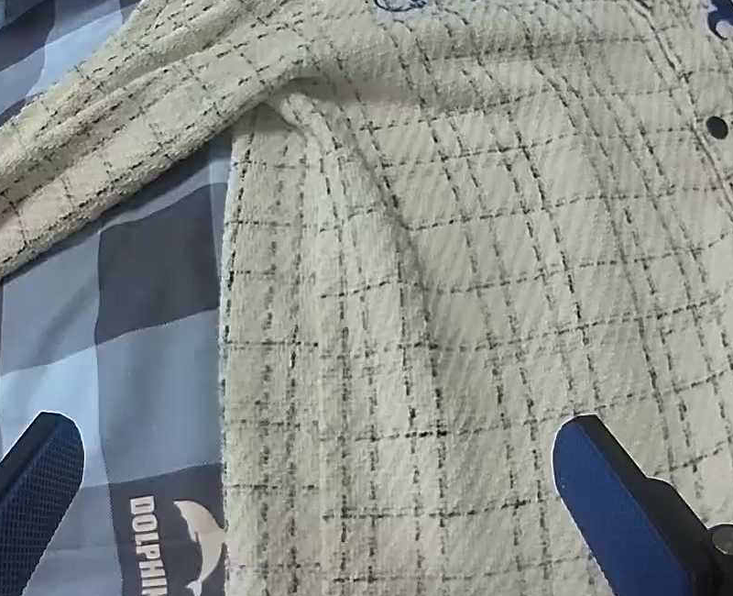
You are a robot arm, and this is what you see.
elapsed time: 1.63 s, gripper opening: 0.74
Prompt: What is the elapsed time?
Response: 1.63 s

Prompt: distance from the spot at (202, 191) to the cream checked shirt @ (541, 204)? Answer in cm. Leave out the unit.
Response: 18.2

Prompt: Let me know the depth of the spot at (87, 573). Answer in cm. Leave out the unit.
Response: 23.2

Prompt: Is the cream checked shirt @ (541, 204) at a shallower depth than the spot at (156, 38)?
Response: Yes

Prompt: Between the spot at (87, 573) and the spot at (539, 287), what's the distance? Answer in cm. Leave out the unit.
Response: 26.0

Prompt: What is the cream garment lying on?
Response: The cream garment is lying on a blue and dark checked fabric.

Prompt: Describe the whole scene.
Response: A cream garment with a dark broken-line check pattern is spread over a blue and dark checked fabric, with one sleeve stretching to the left. The fabric beneath has a pale dolphin shape and some lettering printed on it. Two blue and black gripper fingers reach in from the bottom left and bottom right.

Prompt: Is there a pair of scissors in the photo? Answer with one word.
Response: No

